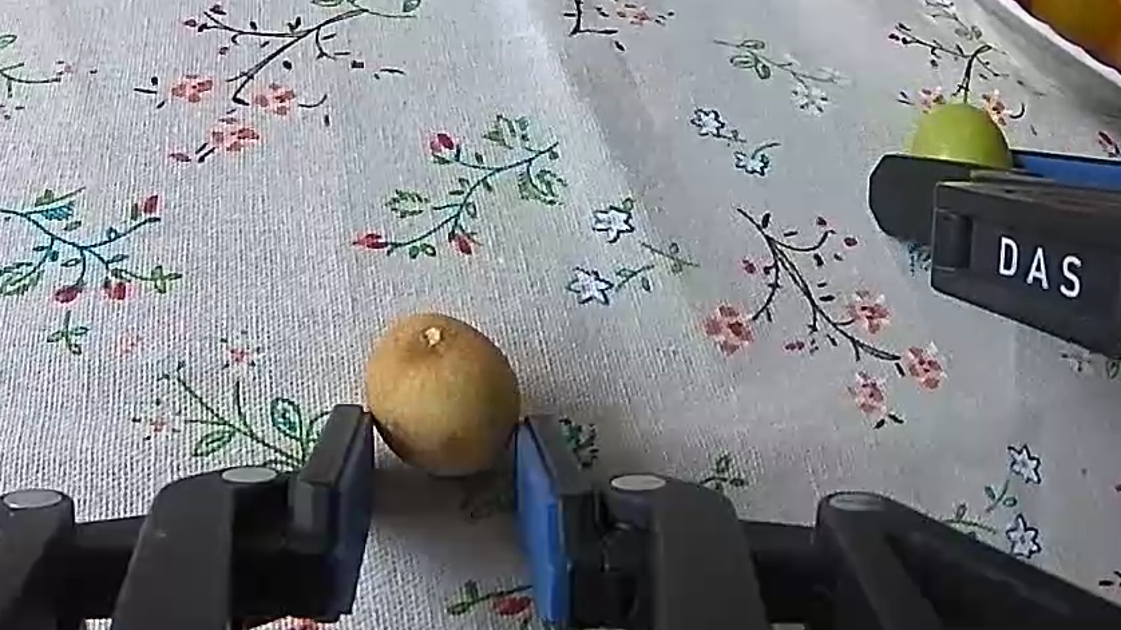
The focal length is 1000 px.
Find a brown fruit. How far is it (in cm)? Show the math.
Location: (442, 392)
Edges: (410, 465), (471, 325)
Apparent size = sqrt((471 - 410)^2 + (465 - 325)^2) = 153 px
Real size: about 2.4 cm
Depth = focal length * real size / apparent size = 1000 * 2.4 / 153 = 15.7 cm
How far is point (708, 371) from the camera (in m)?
0.185
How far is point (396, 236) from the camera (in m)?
0.201
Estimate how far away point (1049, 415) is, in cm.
18.3
